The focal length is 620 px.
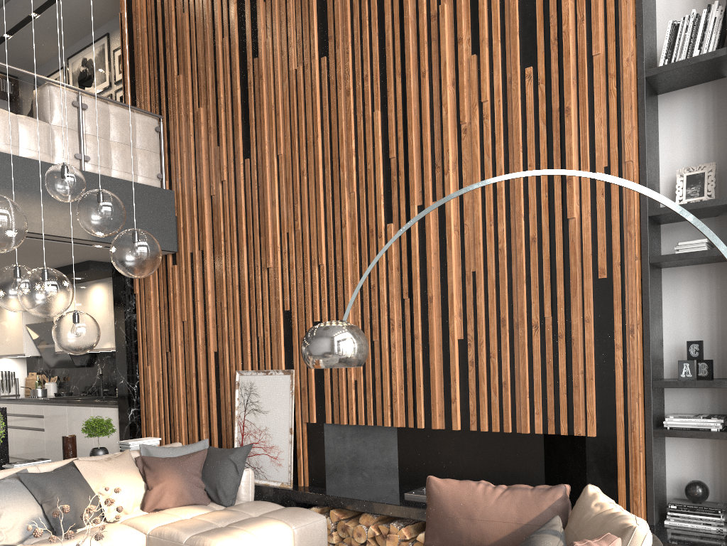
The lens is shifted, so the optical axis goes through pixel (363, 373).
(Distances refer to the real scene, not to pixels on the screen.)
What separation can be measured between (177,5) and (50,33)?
9.46ft

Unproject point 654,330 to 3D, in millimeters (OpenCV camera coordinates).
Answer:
(1788, -270, 3812)

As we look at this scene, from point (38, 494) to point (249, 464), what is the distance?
5.67 ft

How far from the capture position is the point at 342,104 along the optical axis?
483 centimetres

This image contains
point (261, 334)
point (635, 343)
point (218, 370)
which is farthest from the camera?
point (218, 370)

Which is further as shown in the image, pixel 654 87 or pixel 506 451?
pixel 506 451

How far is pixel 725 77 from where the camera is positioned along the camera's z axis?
3.71m

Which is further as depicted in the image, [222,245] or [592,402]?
[222,245]

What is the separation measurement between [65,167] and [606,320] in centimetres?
300

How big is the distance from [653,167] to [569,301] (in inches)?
38.1

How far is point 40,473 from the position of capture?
175 inches

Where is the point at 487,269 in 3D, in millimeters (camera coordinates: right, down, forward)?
(834, -703, 4184)

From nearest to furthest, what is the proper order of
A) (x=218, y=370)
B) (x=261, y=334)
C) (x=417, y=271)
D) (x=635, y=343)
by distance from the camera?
(x=635, y=343), (x=417, y=271), (x=261, y=334), (x=218, y=370)

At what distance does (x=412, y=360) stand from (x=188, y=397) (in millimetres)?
2666

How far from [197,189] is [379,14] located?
2.35 metres

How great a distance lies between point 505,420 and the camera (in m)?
4.12

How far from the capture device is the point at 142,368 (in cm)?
665

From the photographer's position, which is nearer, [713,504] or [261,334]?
[713,504]

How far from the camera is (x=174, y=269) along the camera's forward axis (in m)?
6.21

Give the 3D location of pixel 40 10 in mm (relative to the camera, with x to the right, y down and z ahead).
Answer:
(-3809, -4291, 7335)

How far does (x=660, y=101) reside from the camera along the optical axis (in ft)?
12.9

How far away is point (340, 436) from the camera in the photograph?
517 centimetres

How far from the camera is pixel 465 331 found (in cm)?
430
